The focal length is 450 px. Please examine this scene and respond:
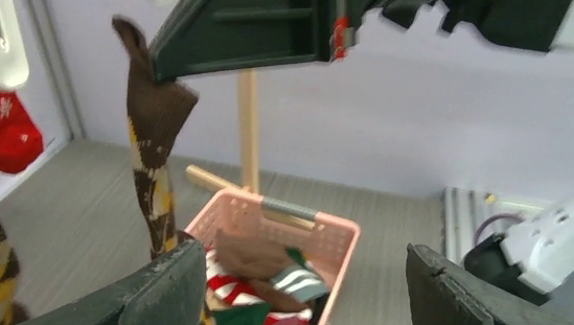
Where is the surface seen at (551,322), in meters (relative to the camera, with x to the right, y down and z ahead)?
(0.048, 0.029, 0.078)

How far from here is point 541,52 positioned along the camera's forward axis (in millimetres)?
292

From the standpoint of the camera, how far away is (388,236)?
27.52 inches

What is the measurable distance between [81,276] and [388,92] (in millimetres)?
531

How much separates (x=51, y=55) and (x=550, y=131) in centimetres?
85.6

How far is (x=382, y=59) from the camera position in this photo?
0.704 meters

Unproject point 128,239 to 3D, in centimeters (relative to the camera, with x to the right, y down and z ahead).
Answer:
(-23.7, 11.7, 68.2)

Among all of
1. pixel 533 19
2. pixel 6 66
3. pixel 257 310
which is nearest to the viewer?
pixel 6 66

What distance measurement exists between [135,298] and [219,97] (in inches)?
29.15

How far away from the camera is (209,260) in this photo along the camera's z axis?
0.553 metres

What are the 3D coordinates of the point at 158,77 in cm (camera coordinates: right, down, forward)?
(-5.4, -3.5, 19.8)

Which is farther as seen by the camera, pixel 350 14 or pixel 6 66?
pixel 350 14

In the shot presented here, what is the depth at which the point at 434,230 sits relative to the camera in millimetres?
713

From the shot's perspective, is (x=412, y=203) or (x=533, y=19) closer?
(x=533, y=19)

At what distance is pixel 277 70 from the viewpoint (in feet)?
2.495

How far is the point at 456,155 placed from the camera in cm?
75.7

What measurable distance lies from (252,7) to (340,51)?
0.047 metres

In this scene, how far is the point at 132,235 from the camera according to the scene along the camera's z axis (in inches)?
27.08

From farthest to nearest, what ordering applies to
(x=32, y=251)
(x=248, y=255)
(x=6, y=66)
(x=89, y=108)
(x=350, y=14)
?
1. (x=89, y=108)
2. (x=32, y=251)
3. (x=248, y=255)
4. (x=350, y=14)
5. (x=6, y=66)

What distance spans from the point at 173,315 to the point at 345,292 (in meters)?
0.524

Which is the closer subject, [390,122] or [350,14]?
[350,14]

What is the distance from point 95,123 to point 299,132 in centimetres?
41.2

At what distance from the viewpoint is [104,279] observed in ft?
2.021
